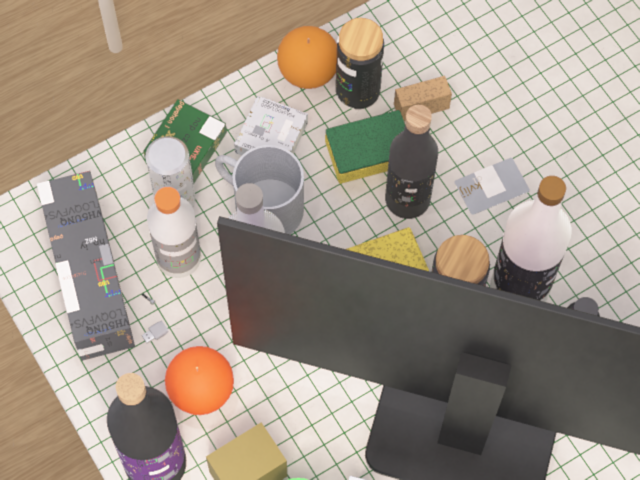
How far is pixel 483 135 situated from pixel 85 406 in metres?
0.631

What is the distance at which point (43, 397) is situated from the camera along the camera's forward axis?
293.9cm

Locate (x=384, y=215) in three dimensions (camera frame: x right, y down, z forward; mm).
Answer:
(84, -32, 2076)

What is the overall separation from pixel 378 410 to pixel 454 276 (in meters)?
0.205

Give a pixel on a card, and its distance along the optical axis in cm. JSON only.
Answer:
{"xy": [491, 186], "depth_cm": 209.3}

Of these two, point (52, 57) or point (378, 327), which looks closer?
point (378, 327)

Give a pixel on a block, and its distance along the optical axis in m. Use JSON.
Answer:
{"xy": [248, 458], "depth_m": 1.874}

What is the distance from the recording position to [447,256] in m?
1.890

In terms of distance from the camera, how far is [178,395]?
1.914m

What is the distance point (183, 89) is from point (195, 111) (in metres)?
1.106

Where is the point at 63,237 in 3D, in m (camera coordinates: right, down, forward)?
(-0.319, -0.003, 1.984)

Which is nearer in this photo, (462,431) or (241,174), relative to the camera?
(462,431)

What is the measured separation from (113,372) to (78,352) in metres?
0.054

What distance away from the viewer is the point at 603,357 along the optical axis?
5.287 ft

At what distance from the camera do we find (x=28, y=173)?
311.8cm

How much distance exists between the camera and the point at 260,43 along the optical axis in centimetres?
323.5

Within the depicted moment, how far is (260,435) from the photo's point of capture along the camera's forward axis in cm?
188.5

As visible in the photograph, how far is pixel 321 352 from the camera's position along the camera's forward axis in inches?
72.55

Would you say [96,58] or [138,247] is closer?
[138,247]
